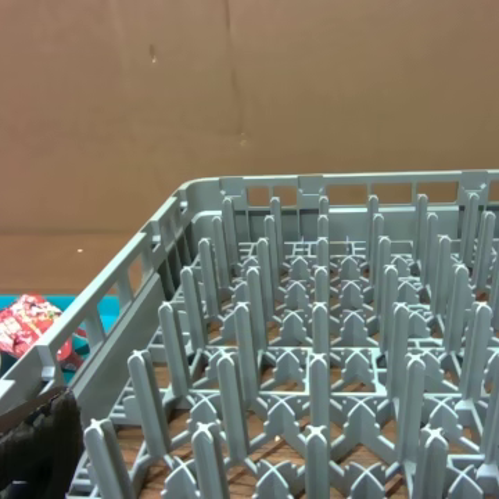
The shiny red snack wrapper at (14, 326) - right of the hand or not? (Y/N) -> N
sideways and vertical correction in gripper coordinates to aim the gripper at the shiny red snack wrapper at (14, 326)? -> left by 10.1 inches, then down by 6.4 inches
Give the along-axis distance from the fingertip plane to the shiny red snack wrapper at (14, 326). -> roughly 10.5 inches
